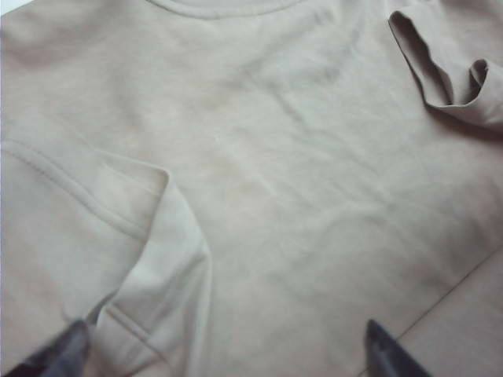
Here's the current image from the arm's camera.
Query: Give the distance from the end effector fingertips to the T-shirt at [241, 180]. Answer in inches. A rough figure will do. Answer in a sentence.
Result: Distance from the claw tips to the T-shirt at [241, 180] is estimated at 5 inches.
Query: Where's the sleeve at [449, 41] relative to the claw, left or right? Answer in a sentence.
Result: To reach the sleeve at [449, 41], the hand has to go right.
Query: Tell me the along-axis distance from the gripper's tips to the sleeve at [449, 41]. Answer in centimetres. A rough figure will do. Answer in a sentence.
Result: Depth-wise, along the approach, the sleeve at [449, 41] lies in front of the fingers by 25 centimetres.
